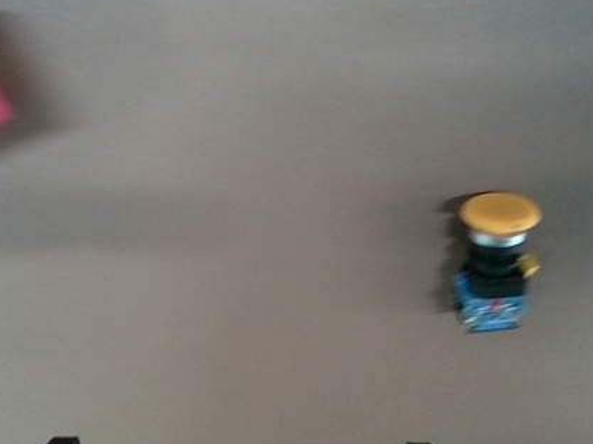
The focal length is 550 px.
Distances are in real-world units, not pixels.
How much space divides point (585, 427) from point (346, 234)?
9.89 inches

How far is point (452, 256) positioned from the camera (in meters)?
0.338

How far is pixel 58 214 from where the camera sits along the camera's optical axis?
314mm

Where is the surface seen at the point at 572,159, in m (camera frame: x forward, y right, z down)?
(0.313, 0.153, -0.035)

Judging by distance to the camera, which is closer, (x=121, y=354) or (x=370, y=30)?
(x=370, y=30)

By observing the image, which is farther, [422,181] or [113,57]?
[422,181]

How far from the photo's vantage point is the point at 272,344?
36.1 centimetres

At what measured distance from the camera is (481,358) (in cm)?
37.4

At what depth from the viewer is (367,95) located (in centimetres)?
29.2

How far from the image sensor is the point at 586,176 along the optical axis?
0.317 metres

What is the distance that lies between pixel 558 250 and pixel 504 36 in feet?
0.446

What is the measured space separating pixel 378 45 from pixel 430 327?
0.598ft

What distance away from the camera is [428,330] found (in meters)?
0.361

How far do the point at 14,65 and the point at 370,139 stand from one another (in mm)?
186

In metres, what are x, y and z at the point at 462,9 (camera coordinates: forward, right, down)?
(0.276, 0.080, -0.103)

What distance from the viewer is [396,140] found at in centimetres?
30.4

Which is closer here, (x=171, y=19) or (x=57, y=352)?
(x=171, y=19)

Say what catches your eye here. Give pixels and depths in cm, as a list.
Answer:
- button (494, 263): 31.1 cm
